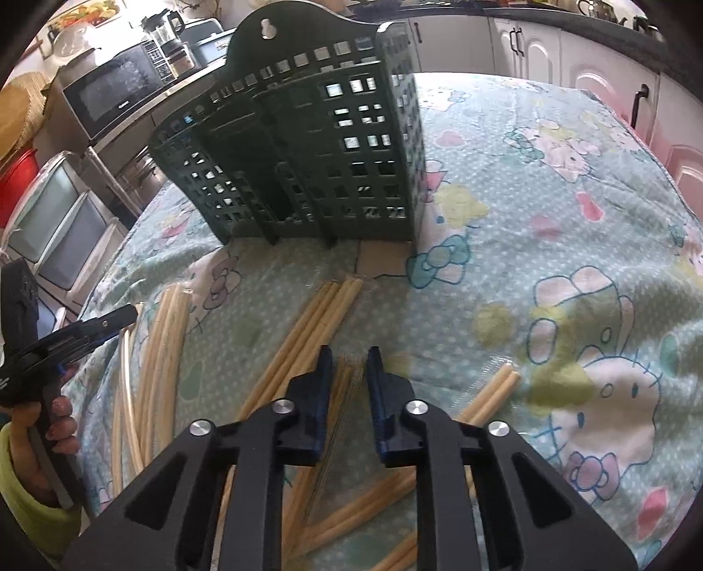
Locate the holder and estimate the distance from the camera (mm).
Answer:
[308,145], 115 mm

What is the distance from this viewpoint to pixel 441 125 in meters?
0.228

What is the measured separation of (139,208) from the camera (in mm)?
685

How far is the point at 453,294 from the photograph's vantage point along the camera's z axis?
5.12 inches

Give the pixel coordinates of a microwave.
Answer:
(114, 92)

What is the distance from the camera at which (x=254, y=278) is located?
177 millimetres

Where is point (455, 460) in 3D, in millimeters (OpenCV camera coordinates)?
(28, 44, 56)

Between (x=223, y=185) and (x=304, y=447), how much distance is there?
16.4 cm

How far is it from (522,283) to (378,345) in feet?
0.267

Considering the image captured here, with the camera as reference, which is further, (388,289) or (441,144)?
(441,144)

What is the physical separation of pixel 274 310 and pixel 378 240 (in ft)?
0.249

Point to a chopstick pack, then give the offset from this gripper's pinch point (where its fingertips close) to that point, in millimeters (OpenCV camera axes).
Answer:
(343, 395), offset (-4, 13, -10)

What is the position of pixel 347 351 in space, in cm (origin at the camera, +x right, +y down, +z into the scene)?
(-0.1, 3.1, 13.1)

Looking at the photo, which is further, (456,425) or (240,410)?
(240,410)

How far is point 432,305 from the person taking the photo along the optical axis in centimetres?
13.1

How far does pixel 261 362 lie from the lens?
0.460ft

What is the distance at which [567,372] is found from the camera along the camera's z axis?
88 millimetres

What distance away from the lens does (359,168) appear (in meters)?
0.121

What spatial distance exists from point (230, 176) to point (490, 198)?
171 mm
